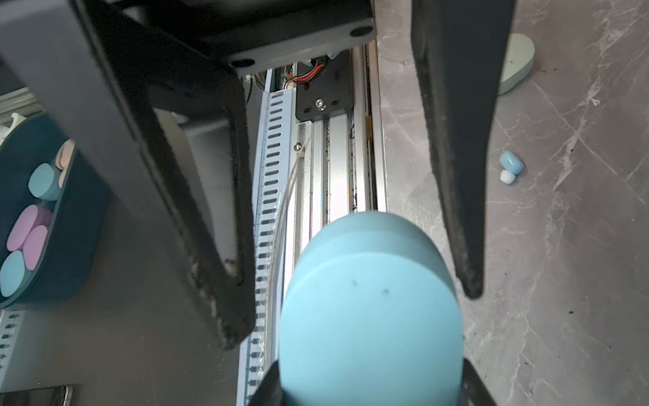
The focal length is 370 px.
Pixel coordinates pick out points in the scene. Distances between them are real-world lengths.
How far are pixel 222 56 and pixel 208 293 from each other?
0.065 meters

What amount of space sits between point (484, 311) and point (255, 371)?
0.690ft

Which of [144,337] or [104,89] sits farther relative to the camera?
[144,337]

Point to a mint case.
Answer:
(521, 60)

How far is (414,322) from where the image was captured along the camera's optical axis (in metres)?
0.074

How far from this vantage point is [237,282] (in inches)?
4.12

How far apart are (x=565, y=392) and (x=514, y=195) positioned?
0.139m

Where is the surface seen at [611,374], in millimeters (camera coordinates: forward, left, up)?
(235, -197, -110)

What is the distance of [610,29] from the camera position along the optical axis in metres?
0.297

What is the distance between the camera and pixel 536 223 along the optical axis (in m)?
0.282

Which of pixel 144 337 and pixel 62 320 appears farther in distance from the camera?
pixel 62 320

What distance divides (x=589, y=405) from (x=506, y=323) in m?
0.068

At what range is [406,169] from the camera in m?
0.351

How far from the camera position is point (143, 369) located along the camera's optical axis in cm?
41.6

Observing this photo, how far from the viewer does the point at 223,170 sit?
0.375 ft

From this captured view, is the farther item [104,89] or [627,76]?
[627,76]

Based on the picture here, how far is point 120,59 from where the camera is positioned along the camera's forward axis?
0.076m

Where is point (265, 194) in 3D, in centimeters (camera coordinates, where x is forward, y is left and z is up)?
(41.7, 6.2, 1.1)
